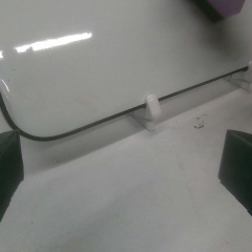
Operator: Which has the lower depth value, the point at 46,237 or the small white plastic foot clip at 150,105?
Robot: The point at 46,237.
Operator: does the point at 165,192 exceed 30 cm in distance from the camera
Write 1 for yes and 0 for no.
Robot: 0
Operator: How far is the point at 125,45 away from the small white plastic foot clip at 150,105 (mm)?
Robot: 58 mm.
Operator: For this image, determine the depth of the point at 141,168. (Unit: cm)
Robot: 19.5 cm.
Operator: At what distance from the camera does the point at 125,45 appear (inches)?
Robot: 8.0 in.
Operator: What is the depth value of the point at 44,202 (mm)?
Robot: 158 mm.
